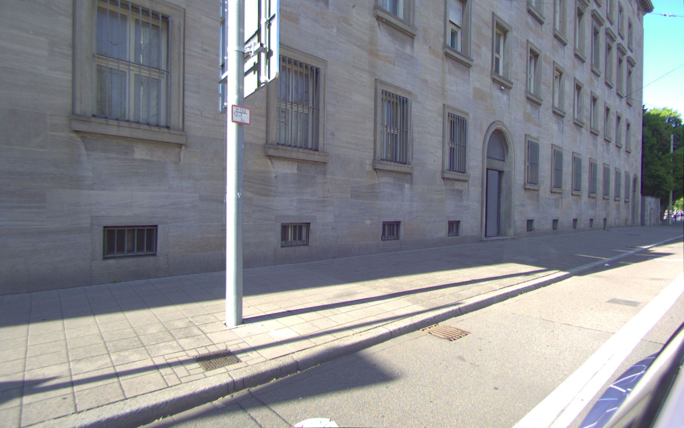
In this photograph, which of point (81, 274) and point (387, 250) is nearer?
point (81, 274)

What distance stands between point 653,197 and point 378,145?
4338 centimetres

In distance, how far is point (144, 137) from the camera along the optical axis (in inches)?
239

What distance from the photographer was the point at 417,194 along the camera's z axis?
435 inches

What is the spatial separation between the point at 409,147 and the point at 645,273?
21.8 feet

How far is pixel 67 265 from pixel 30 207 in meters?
0.96

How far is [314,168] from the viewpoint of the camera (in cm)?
846

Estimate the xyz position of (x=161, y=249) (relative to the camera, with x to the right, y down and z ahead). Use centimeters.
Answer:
(-315, 68, 634)

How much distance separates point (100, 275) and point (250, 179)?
3084mm

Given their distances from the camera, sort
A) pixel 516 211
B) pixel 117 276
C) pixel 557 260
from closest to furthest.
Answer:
pixel 117 276 < pixel 557 260 < pixel 516 211

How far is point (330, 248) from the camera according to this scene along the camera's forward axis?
8826mm

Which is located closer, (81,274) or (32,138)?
(32,138)

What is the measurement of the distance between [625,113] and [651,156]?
17.8 metres

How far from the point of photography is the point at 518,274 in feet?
25.3

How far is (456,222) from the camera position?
42.2 ft

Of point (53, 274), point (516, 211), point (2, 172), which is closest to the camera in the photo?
point (2, 172)

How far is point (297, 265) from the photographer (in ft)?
25.3

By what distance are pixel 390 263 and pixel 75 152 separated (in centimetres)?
637

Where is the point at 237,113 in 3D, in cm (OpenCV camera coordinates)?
(-117, -108, 416)

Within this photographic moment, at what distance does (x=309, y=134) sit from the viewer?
8.66m

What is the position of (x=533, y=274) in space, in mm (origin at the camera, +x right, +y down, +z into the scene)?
(4293, 1368, 7746)

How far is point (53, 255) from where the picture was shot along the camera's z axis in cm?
534
